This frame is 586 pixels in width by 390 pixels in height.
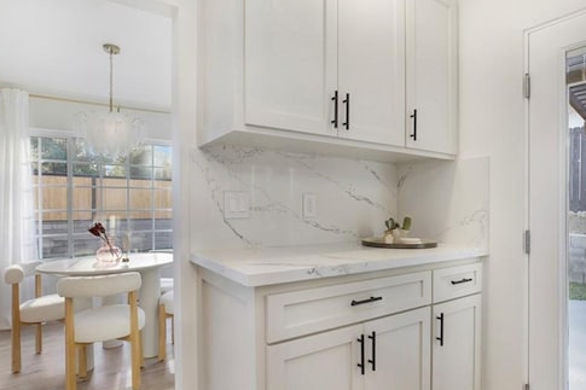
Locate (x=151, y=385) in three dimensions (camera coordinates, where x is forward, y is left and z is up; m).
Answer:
(2.34, 0.94, -1.28)

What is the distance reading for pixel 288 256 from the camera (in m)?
1.48

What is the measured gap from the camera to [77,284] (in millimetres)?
2158

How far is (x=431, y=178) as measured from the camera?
2107mm

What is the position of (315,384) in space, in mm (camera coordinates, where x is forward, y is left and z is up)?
(1206, -83, -675)

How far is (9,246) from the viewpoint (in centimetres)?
369

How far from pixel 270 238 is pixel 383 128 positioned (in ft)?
2.60

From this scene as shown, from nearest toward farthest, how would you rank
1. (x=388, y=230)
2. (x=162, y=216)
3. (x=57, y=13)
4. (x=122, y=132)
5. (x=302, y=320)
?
1. (x=302, y=320)
2. (x=388, y=230)
3. (x=57, y=13)
4. (x=122, y=132)
5. (x=162, y=216)

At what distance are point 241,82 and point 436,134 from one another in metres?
1.12

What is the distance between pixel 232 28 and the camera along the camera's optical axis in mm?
1399

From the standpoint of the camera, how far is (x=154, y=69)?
135 inches

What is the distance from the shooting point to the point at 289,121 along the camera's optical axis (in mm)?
1450

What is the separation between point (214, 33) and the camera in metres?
1.57

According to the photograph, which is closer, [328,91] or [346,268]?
[346,268]

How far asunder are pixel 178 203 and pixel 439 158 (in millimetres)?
1413

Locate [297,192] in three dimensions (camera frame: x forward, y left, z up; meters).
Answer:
(1.91, -0.03, 0.01)

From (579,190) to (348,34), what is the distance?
1.27 meters

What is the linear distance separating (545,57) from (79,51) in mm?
3316

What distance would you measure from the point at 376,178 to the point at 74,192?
363 cm

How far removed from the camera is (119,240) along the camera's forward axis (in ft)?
14.7

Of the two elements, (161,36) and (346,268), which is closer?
(346,268)

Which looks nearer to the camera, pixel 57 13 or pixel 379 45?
pixel 379 45

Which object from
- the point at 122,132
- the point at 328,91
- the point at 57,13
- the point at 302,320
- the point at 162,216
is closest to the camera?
the point at 302,320
